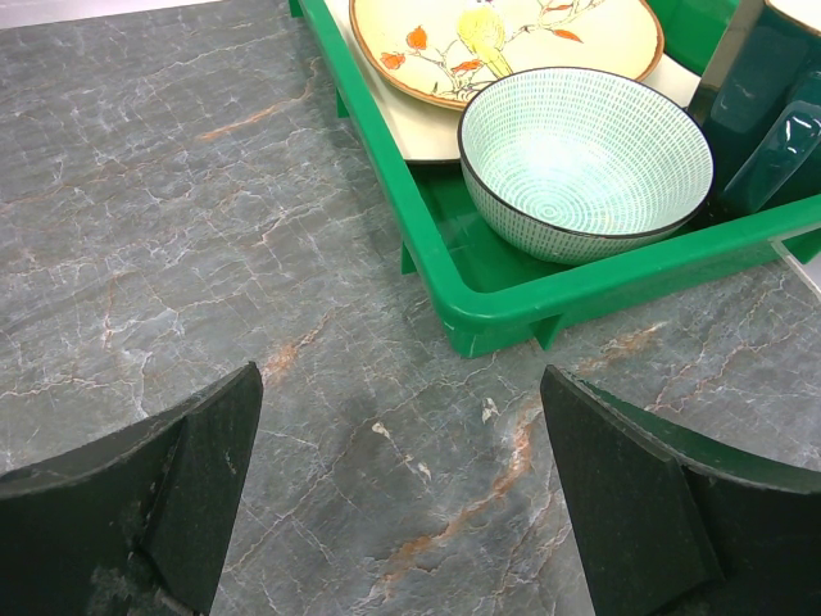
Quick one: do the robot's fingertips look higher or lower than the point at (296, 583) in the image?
In the image, the robot's fingertips appear higher than the point at (296, 583).

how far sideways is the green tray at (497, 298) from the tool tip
From here, 3 cm right.

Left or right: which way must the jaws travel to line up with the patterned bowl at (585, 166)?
Right, I think.

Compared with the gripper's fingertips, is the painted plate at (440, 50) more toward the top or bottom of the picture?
The painted plate at (440, 50) is closer to the top edge than the gripper's fingertips.

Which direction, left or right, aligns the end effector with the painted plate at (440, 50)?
Should be right.

